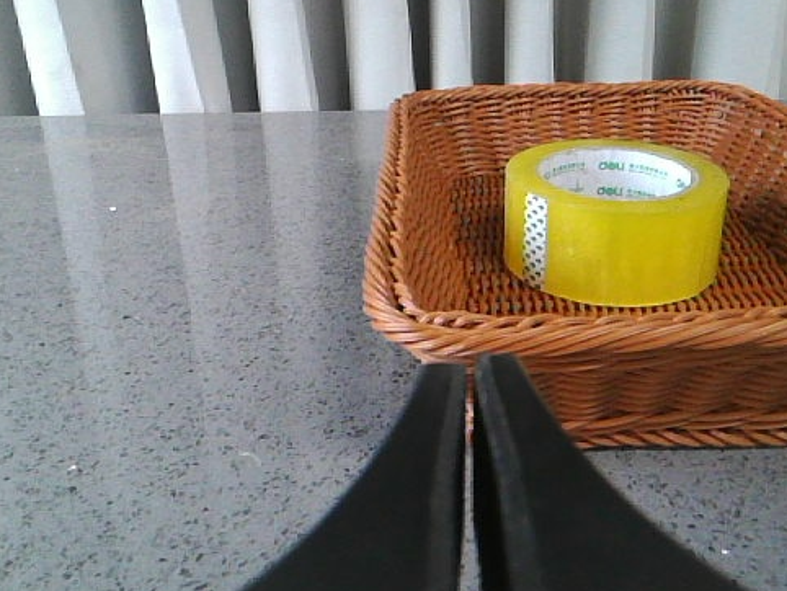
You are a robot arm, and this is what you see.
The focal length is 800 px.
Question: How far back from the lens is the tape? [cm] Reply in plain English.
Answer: From the viewpoint of this photo, the tape is 36.2 cm away.

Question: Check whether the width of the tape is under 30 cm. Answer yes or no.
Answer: yes

